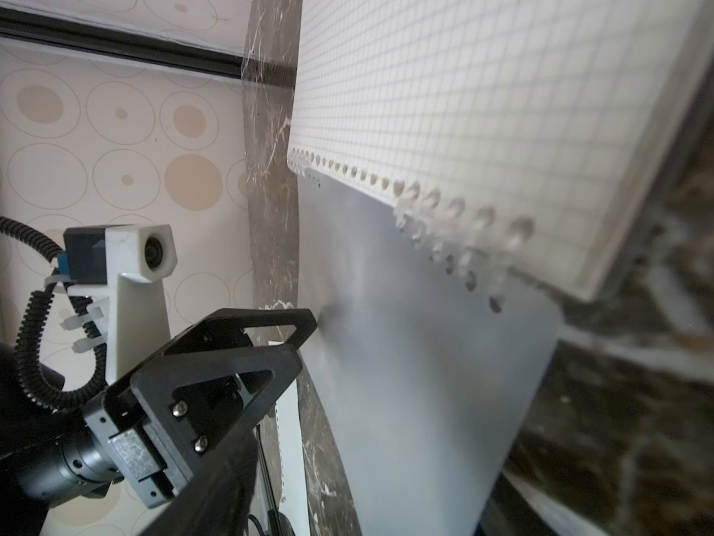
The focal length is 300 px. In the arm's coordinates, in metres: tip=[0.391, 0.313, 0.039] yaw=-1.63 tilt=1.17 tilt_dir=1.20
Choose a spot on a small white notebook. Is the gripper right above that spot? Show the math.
Small white notebook: at (489, 114)
Going straight down, the gripper lands at: (428, 412)
Error right in the picture ~ 0.023 m
Error up in the picture ~ 0.087 m
Picture right, in the arm's axes = (cos(yaw), sin(yaw)) = (cos(-1.63), sin(-1.63)) = (-0.059, -0.998)
Picture up, in the arm's axes = (-sin(yaw), cos(yaw)) = (0.998, -0.059)
Move = error right * picture right + error up * picture up = 0.023 * (-0.059, -0.998) + 0.087 * (0.998, -0.059) = (0.085, -0.028) m
Goal = tip + move = (0.391, 0.313) + (0.085, -0.028) = (0.476, 0.285) m
Length of the move = sqrt(0.085**2 + (-0.028)**2) = 0.089 m
Lined up (within 0.02 m)? 0.089 >= 0.02, so no
